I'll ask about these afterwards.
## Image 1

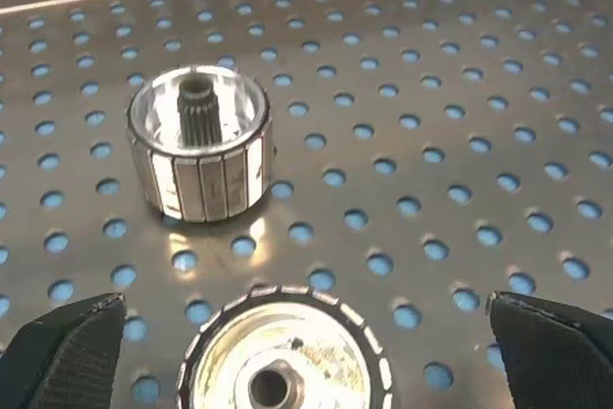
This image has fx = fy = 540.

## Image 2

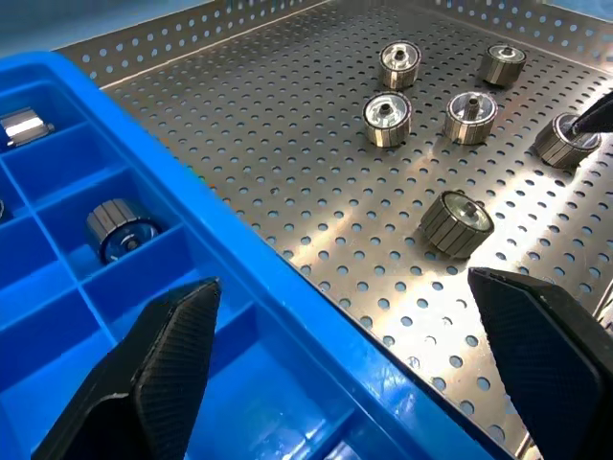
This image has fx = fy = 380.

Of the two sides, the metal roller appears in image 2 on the right.
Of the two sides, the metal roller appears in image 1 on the left.
